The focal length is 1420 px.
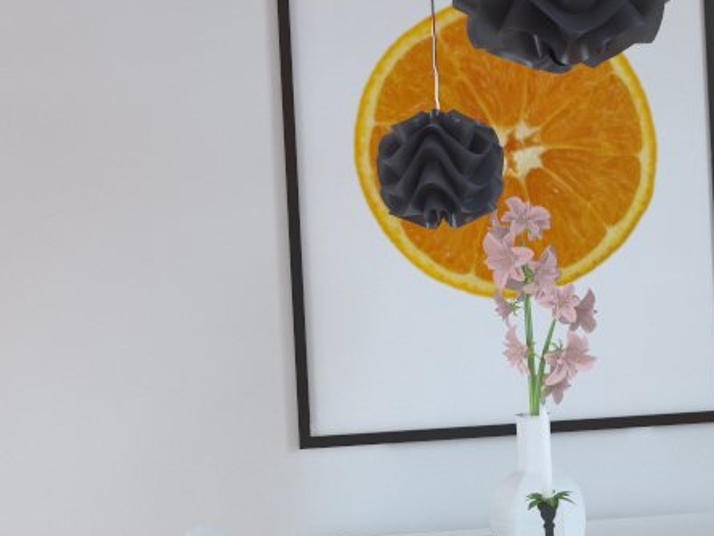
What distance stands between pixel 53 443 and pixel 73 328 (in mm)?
205

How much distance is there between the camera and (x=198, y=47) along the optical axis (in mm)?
2557

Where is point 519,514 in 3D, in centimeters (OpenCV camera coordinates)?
(24, 37, 213)

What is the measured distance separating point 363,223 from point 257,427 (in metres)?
0.41

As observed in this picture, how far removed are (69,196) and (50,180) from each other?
43mm

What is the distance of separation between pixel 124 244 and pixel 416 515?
0.71 meters

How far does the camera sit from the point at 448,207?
1842 mm

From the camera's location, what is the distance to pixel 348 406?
2556 mm

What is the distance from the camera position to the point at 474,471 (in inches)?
101

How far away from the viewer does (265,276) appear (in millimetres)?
2561

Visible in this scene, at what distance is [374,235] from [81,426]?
615mm

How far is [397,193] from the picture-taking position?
1.85 m

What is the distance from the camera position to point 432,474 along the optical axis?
8.44 ft

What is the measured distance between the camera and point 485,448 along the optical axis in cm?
257

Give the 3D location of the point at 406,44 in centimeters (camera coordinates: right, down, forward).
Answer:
(9, -40, 256)

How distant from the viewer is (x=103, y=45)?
255cm

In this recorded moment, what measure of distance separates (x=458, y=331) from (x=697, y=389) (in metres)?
0.46

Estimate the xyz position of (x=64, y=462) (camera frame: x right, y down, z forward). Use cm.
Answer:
(-51, 34, 255)
